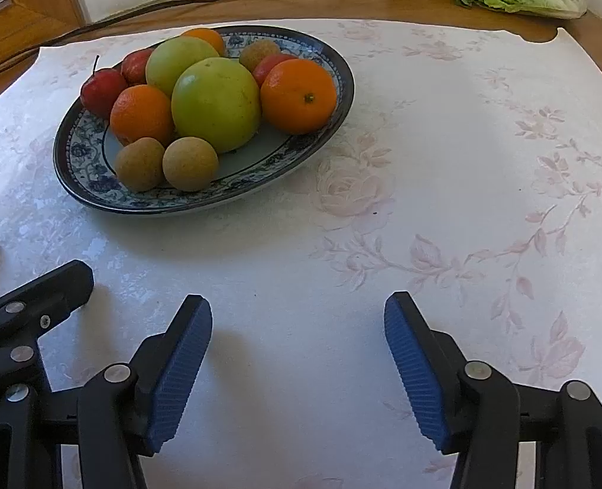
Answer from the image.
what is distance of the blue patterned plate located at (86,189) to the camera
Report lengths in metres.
That's 0.154 metres.
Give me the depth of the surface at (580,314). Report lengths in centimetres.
Approximately 11.5 centimetres.
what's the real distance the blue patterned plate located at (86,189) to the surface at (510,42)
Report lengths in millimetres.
They're about 337 millimetres apart.
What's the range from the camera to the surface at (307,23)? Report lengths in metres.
Around 0.279 metres.
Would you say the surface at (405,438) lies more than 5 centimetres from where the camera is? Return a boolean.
True
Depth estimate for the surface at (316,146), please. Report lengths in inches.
Estimated at 5.9 inches.
